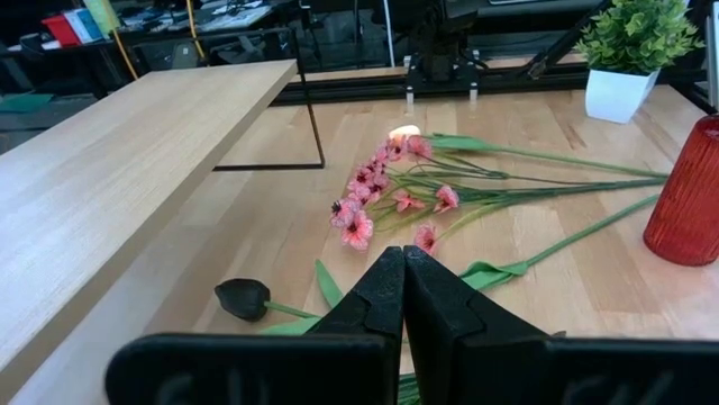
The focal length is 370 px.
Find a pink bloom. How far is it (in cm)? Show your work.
Pixel: (357, 231)
Opposite edges: (351, 245), (366, 213)
Size in pixels = sqrt((366 - 351)^2 + (245 - 213)^2) = 35 px
Actual size ≈ 3.3 cm
Distance from the camera = focal length * actual size / size in pixels = 370 * 3.3 / 35 = 34.9 cm
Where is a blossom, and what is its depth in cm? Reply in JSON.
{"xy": [406, 201], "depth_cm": 38.9}
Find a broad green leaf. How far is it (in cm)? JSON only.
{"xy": [328, 286], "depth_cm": 32.8}
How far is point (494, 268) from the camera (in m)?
0.309
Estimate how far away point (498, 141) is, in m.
0.494
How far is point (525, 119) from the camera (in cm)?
52.9
